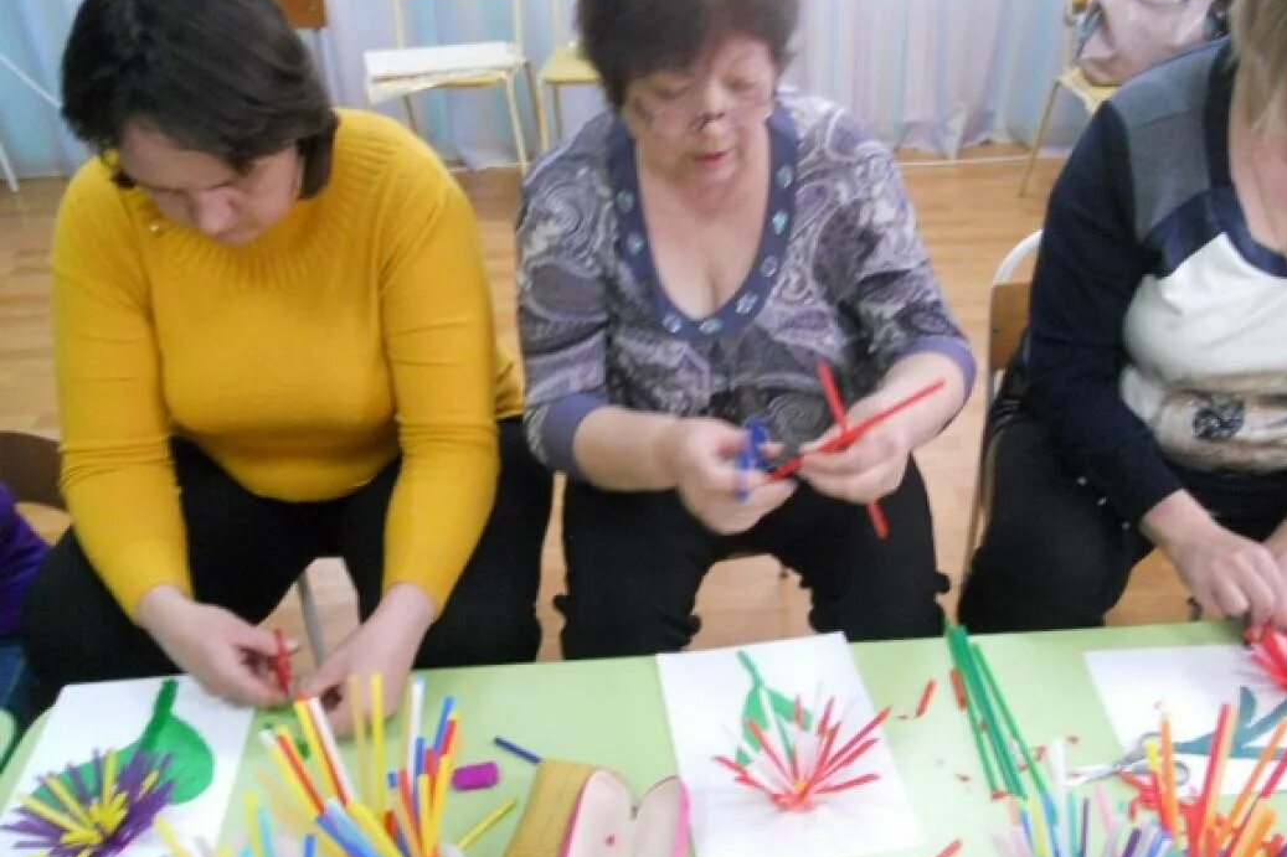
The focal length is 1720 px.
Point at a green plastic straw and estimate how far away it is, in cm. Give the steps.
Pixel: (988, 714)
Opposite edges: (955, 625), (1019, 799)
Size in pixels = sqrt((1019 - 955)^2 + (799 - 625)^2) = 185 px
Actual size: about 17.4 cm
Depth = focal length * actual size / size in pixels = 1720 * 17.4 / 185 = 161.8 cm
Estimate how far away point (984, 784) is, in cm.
156.8
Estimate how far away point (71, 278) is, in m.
1.915
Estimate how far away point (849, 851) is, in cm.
150.8
